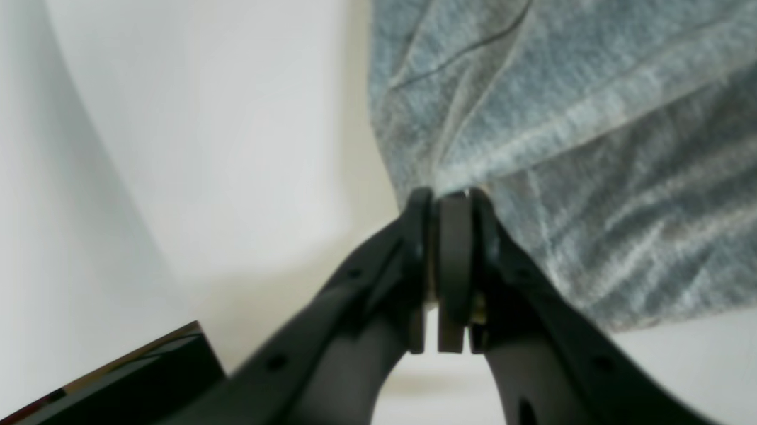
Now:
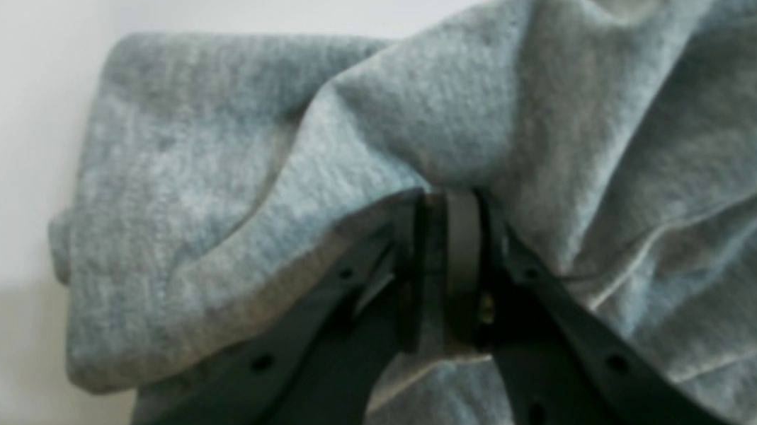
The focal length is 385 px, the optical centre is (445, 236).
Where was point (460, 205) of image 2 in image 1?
moved
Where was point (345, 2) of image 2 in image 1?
out of view
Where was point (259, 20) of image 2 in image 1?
out of view
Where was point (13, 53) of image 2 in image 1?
out of view
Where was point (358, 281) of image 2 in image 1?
on the gripper
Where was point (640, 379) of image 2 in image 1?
on the gripper
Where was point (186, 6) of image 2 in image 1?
out of view
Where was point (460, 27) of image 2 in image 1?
out of view
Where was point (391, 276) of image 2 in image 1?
on the gripper
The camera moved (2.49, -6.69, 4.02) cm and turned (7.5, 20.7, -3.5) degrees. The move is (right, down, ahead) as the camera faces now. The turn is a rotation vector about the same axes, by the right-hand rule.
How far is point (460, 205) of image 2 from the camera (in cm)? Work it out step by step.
In image 1: it moved, so can't triangulate
Depth by eye ~ 9.5 cm
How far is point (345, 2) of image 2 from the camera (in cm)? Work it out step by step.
In image 1: out of view, so can't triangulate
Depth by eye ~ 10.9 cm
